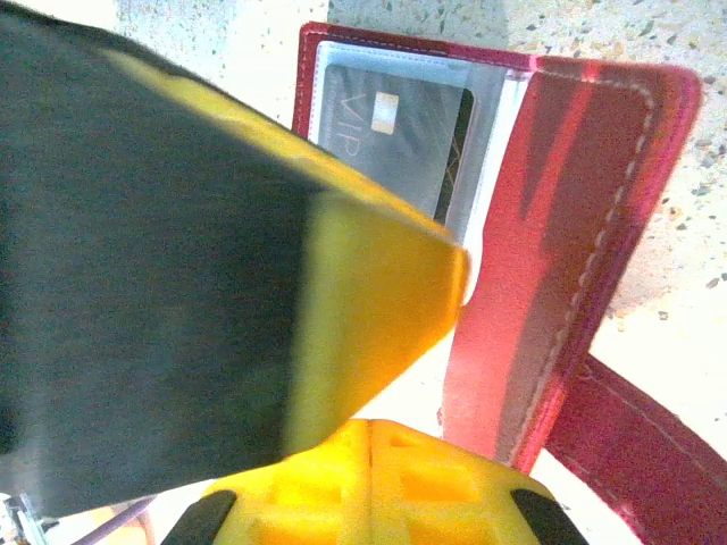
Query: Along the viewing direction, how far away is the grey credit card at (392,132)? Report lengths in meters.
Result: Close to 0.136 meters.
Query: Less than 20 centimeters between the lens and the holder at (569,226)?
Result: yes
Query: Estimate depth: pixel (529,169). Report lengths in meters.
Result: It's roughly 0.112 meters from the lens.
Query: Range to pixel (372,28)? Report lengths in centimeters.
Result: I'd estimate 14.1 centimeters.
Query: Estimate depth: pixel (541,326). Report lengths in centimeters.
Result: That's 11.6 centimeters.
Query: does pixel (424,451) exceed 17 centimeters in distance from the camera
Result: no
